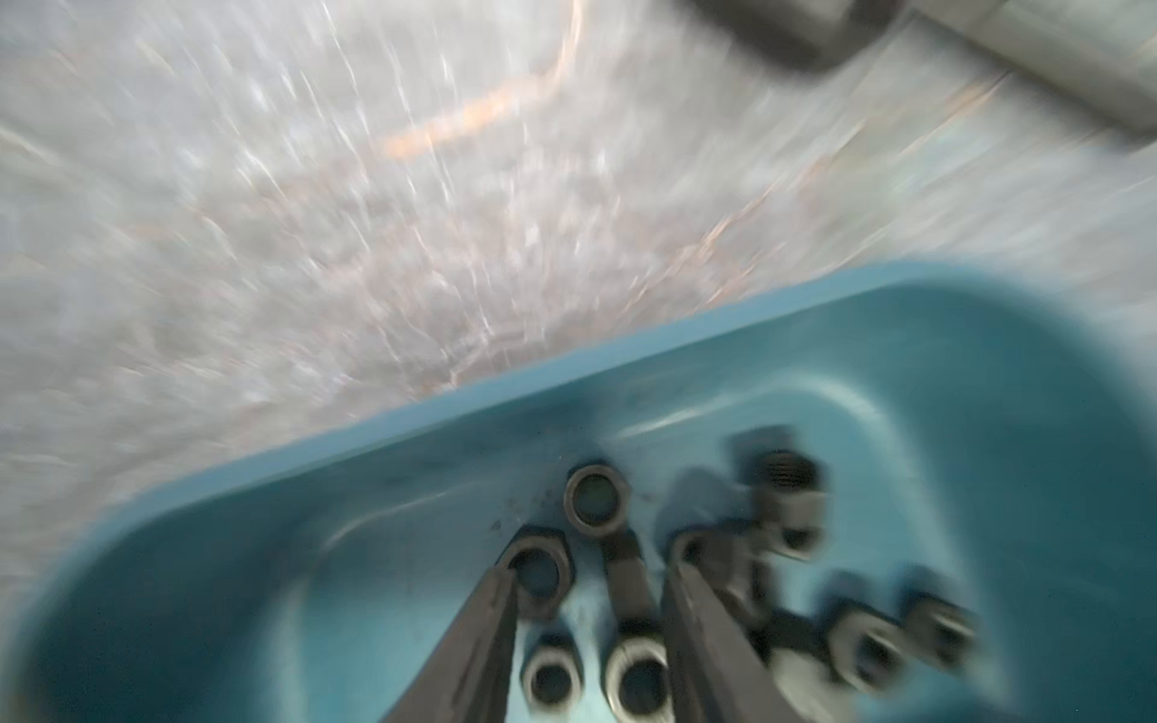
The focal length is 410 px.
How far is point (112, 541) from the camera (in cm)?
8.0
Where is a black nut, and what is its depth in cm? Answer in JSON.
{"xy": [937, 626], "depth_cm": 12.3}
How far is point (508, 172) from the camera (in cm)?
16.7
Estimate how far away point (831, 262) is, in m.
0.16
